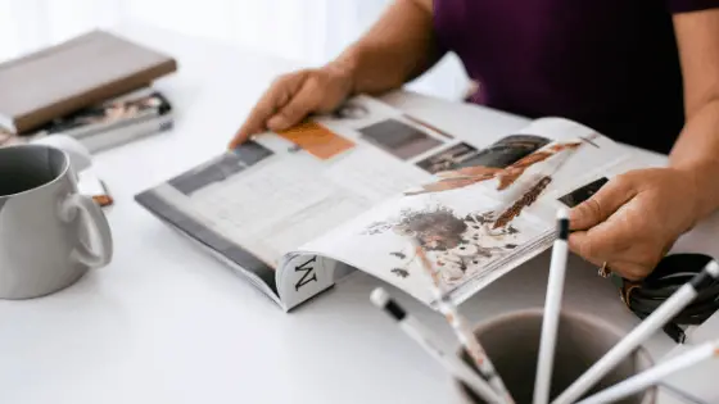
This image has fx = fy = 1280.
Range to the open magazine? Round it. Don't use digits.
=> one hundred five centimetres
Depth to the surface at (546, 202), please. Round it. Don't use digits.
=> one hundred centimetres
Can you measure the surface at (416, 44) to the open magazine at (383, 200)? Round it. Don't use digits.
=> thirty-eight centimetres
